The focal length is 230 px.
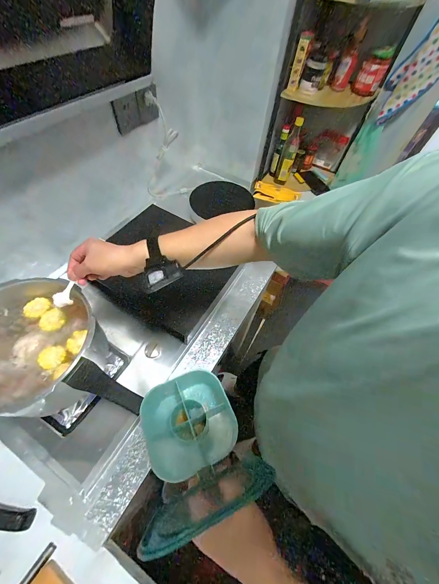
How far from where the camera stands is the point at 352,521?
0.258 m

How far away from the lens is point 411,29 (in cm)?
66.5

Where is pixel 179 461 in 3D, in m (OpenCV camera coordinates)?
(-0.055, 0.235, 0.326)

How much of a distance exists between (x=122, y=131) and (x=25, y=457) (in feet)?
2.779

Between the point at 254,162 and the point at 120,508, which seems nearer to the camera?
the point at 120,508

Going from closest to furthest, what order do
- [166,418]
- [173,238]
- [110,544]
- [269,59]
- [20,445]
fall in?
[166,418]
[173,238]
[110,544]
[20,445]
[269,59]

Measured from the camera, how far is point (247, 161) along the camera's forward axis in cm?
103.1

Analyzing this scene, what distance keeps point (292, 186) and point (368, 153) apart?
304 mm

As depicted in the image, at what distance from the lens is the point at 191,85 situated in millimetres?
746

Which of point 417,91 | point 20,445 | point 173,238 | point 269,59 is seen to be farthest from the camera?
point 417,91

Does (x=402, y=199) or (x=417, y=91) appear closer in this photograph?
(x=402, y=199)

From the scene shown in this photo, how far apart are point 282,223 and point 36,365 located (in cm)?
50.2

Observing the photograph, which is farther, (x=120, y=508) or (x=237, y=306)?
(x=237, y=306)

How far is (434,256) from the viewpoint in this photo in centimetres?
18.8

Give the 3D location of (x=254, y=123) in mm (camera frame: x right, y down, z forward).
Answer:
(136, -656, 896)

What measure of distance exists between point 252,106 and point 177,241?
0.759 m

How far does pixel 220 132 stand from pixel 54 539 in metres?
1.235

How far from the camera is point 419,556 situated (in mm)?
222

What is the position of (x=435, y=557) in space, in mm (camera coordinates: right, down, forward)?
(195, 241, 217)

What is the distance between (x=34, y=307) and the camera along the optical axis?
0.501 m

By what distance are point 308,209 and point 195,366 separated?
1.604 feet

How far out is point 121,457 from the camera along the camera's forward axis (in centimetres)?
50.6

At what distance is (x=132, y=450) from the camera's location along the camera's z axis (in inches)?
20.25
